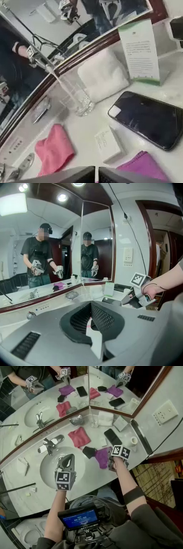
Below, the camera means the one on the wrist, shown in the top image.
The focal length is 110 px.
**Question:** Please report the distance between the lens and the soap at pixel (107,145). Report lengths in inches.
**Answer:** In this image, the depth of the soap at pixel (107,145) is roughly 7.9 inches.

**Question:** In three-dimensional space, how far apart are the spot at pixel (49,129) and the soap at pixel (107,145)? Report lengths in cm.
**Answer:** The real-world distance between the spot at pixel (49,129) and the soap at pixel (107,145) is approximately 30.6 centimetres.

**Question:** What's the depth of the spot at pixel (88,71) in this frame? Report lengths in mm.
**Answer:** From the viewpoint of this photo, the spot at pixel (88,71) is 343 millimetres away.

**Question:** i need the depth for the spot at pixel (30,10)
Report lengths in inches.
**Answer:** The depth of the spot at pixel (30,10) is 66.8 inches.

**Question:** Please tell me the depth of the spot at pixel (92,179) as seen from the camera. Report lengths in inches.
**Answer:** Seen from the camera, the spot at pixel (92,179) lies at a depth of 3.4 inches.

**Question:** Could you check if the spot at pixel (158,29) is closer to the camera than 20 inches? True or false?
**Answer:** true

